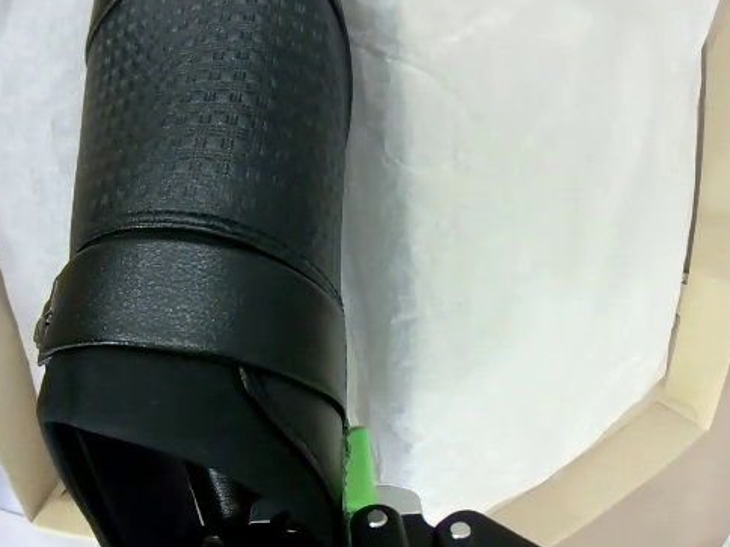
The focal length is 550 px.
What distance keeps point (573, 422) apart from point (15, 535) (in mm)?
2491

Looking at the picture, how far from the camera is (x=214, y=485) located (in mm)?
111

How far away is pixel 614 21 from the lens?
0.208 metres

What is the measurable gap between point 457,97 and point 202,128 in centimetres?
9.8

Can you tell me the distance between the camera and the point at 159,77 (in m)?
0.100

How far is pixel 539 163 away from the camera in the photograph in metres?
0.201

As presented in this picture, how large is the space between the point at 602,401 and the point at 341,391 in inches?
8.96

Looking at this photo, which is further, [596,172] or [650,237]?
[650,237]

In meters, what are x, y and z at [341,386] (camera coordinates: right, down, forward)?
(-0.005, 0.023, 0.110)

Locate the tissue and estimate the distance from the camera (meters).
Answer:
(509, 214), 0.198 meters

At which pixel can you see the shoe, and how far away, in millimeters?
[216, 137], 100 millimeters

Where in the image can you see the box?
[727,214]

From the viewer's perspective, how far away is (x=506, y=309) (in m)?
0.212

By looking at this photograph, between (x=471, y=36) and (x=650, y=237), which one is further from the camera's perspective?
(x=650, y=237)

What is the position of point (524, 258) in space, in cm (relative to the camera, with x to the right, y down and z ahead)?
(6.3, -0.6, 21.0)

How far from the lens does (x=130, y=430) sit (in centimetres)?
8.1

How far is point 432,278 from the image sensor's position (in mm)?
184

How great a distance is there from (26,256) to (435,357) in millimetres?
202

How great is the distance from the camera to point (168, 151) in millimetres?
98
